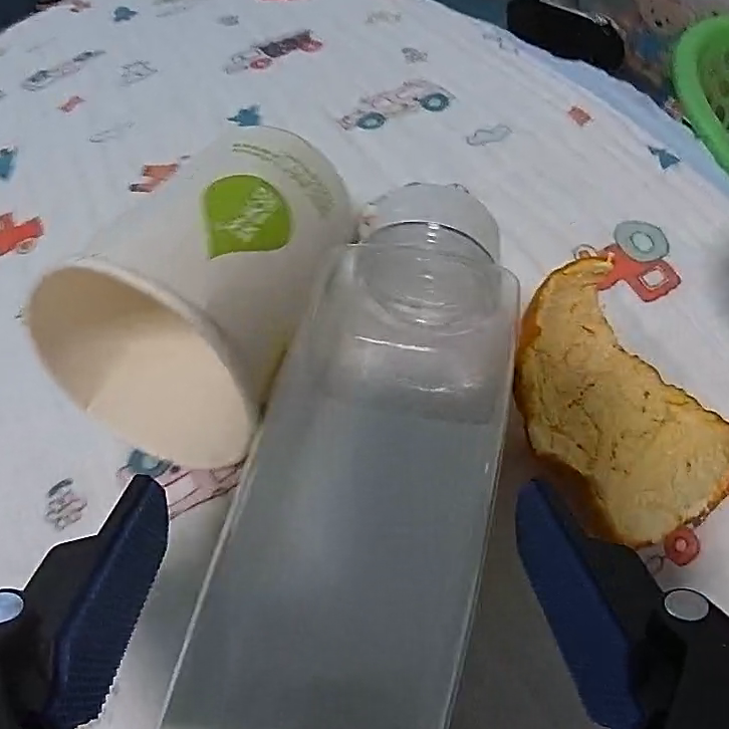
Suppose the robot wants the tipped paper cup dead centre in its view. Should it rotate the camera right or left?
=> left
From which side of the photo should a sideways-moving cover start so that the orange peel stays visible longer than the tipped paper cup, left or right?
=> left
